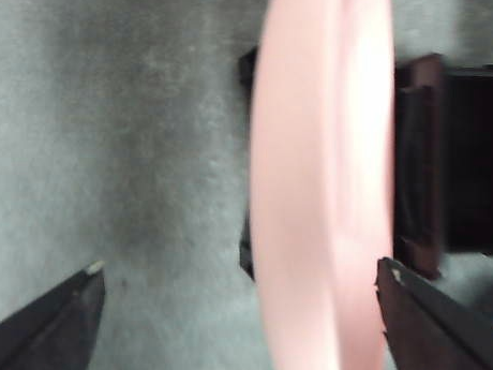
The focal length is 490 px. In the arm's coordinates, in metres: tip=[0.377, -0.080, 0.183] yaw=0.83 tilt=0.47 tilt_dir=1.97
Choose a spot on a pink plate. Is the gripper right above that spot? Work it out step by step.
Pink plate: pixel (325, 180)
Where the gripper would land: (187, 227)
Offset right in the image ~ 0.020 m
Offset up in the image ~ 0.024 m
Image right, in the arm's axes = (cos(yaw), sin(yaw)) = (cos(0.83), sin(0.83)) = (0.675, 0.738)
Image up, in the arm's axes = (-sin(yaw), cos(yaw)) = (-0.738, 0.675)
Move = offset right * image right + offset up * image up = 0.020 * (0.675, 0.738) + 0.024 * (-0.738, 0.675) = (-0.004, 0.031) m
Goal = tip + move = (0.377, -0.080) + (-0.004, 0.031) = (0.373, -0.049) m
Length of the move = sqrt((-0.004)**2 + 0.031**2) = 0.031 m
Lined up (within 0.02 m)? 0.031 >= 0.02, so no
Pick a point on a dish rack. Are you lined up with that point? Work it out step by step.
Dish rack: pixel (491, 169)
Where the gripper would land: (187, 227)
Offset right in the image ~ 0.185 m
Offset up in the image ~ 0.032 m
Image right, in the arm's axes = (cos(yaw), sin(yaw)) = (cos(0.83), sin(0.83)) = (0.675, 0.738)
Image up, in the arm's axes = (-sin(yaw), cos(yaw)) = (-0.738, 0.675)
Move = offset right * image right + offset up * image up = 0.185 * (0.675, 0.738) + 0.032 * (-0.738, 0.675) = (0.101, 0.158) m
Goal = tip + move = (0.377, -0.080) + (0.101, 0.158) = (0.478, 0.078) m
Length of the move = sqrt(0.101**2 + 0.158**2) = 0.188 m
Lined up (within 0.02 m)? 0.188 >= 0.02, so no
